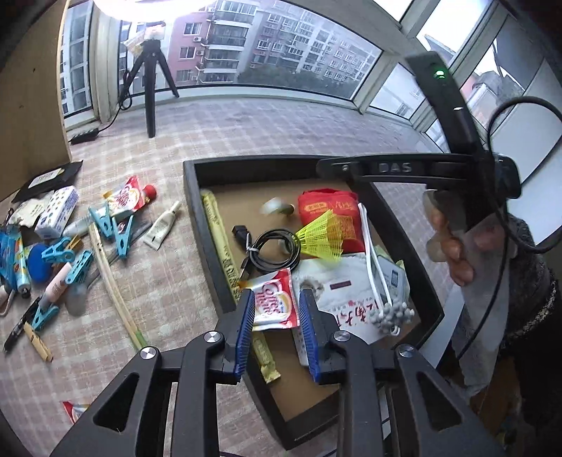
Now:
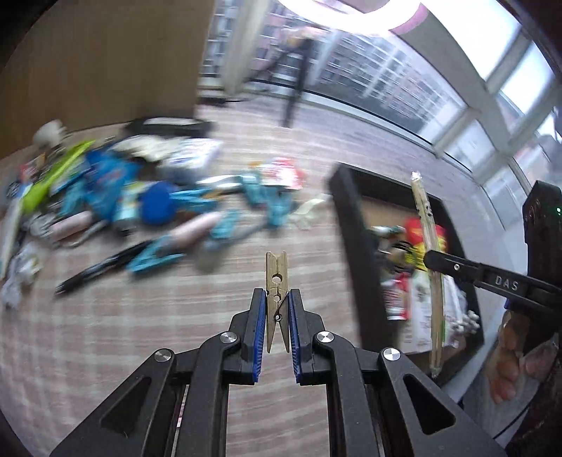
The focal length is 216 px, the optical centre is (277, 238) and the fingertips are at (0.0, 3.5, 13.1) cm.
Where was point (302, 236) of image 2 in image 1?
[154, 257]
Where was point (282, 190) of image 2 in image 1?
[130, 214]
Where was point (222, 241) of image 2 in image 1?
[83, 284]
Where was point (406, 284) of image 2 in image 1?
[287, 282]
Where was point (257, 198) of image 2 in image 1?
[106, 231]
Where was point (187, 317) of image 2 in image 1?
[73, 357]
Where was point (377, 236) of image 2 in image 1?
[243, 232]
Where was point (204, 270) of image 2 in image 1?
[75, 314]
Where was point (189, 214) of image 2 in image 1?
[59, 266]
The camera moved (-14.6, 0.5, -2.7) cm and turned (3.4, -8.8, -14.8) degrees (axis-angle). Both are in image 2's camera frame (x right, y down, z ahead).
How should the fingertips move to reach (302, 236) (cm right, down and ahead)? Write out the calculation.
Same point in image 1: (154, 257)
Lens distortion: too large to triangulate
Estimated depth: about 27.2 cm
Right of the camera = (x - centre x) * depth / focal length = (302 - 277) * 27.2 / 216 = 3.1 cm
Down from the camera = (y - centre y) * depth / focal length = (236 - 238) * 27.2 / 216 = -0.3 cm
Offset = (right, down, depth) - fingertips = (3.1, -0.3, 27.2) - (0.0, 3.5, 13.1) = (3.1, -3.8, 14.1) cm
Between the fingers? no
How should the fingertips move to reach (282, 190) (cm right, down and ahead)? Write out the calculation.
Same point in image 1: (130, 214)
Lens distortion: too large to triangulate
Estimated depth: about 27.9 cm
Right of the camera: about 0.6 cm
Down from the camera: about -6.4 cm
Offset = (right, down, depth) - fingertips = (0.6, -6.4, 27.9) - (0.0, 3.5, 13.1) = (0.6, -9.9, 14.8) cm
Between the fingers? no
